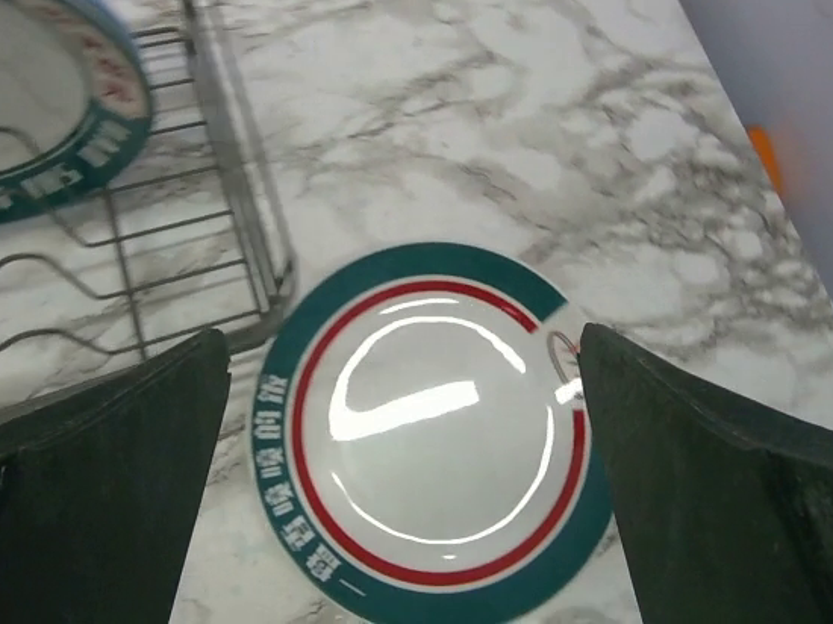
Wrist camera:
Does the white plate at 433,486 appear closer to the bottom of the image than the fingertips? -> Yes.
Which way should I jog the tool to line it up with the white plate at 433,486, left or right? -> Right.
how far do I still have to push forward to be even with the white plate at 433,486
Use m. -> ~0.032 meters.
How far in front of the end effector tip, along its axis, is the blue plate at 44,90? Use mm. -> ~151 millimeters.
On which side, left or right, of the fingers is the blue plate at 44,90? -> Left.
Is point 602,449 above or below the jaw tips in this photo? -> Below.
